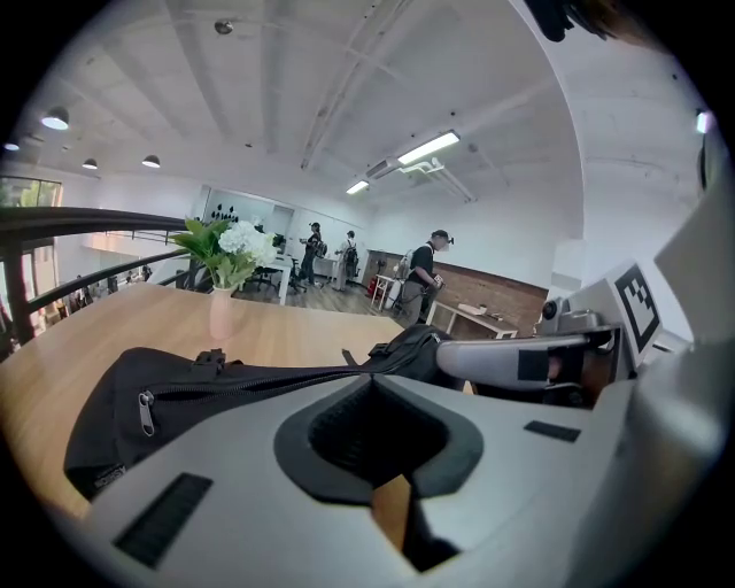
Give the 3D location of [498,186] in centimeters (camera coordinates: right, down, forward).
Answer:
(234.9, -189.3, 238.4)

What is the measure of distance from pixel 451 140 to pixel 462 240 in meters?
1.799

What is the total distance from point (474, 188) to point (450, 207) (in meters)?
0.622

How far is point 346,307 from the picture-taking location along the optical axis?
11.191 feet

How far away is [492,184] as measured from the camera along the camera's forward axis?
8.170 feet

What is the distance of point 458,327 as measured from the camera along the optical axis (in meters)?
2.889

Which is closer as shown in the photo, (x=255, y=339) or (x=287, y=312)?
(x=255, y=339)

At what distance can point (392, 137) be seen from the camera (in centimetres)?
260.7

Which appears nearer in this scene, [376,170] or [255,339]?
[255,339]

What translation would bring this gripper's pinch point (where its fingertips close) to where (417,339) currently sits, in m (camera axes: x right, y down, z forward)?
(0.065, 0.018, 0.137)

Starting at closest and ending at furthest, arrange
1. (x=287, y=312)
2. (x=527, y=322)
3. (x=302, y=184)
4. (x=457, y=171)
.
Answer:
(x=287, y=312) < (x=527, y=322) < (x=457, y=171) < (x=302, y=184)

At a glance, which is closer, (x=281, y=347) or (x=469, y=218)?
(x=281, y=347)

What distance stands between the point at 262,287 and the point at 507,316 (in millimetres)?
4300

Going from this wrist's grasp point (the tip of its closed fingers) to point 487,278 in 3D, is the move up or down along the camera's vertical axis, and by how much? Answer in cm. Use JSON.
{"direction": "up", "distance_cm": 27.7}

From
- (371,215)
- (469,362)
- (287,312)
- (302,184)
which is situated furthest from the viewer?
(371,215)

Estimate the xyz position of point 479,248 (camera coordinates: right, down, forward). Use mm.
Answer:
(1969, -764, 2712)

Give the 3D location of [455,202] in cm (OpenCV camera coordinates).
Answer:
(181.7, -186.1, 315.6)

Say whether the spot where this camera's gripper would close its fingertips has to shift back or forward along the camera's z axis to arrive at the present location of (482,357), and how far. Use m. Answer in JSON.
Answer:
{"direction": "back", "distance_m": 0.018}

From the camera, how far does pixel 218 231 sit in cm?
26.6

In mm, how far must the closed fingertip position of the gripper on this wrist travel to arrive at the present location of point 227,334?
438

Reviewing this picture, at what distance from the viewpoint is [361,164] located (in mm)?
3864

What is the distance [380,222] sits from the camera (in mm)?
5302

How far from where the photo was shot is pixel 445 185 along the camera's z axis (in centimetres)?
268.2

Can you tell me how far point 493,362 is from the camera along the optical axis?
0.288 feet

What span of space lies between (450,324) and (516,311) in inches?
45.26

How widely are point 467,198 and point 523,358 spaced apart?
376.5cm

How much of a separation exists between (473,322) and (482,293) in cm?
51.5
